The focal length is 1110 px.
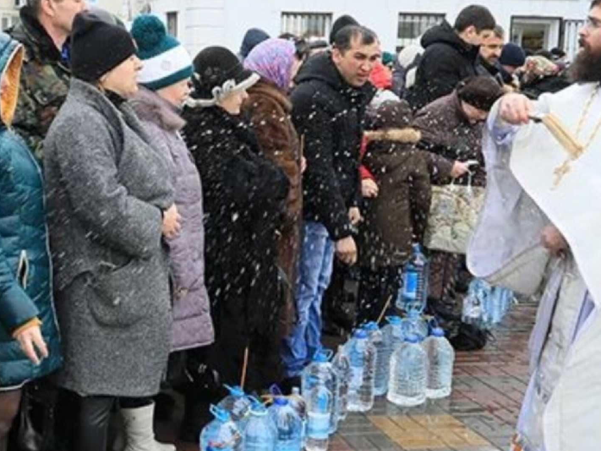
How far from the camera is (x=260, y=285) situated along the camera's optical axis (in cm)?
554

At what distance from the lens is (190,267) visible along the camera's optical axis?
16.1 feet

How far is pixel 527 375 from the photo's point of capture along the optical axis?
737 centimetres

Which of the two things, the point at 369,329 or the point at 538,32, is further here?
the point at 538,32

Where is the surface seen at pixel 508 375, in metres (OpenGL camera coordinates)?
(1.36, -0.98, -7.38)

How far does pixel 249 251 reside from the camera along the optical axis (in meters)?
5.50

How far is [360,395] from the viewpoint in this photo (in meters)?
6.46

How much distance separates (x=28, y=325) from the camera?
3.85m

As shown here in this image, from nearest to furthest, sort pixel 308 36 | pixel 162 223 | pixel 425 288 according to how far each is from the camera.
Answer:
pixel 162 223, pixel 425 288, pixel 308 36

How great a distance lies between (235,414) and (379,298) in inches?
98.0

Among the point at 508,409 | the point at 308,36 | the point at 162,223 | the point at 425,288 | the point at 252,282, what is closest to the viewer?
the point at 162,223

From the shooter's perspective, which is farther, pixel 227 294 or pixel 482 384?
pixel 482 384

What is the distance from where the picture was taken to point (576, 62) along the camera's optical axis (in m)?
4.77

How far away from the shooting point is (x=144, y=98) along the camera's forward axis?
4.80 m

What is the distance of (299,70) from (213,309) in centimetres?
200

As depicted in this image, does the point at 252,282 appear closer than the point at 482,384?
Yes

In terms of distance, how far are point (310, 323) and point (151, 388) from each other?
213cm

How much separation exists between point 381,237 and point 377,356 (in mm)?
866

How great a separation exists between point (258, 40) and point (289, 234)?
4453 mm

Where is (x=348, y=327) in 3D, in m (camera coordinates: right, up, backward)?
(0.34, -0.73, -7.97)

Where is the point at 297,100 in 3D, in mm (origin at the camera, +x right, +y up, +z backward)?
(-18, 694, -6258)

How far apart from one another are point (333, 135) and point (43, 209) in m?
2.56

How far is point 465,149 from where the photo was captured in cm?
760
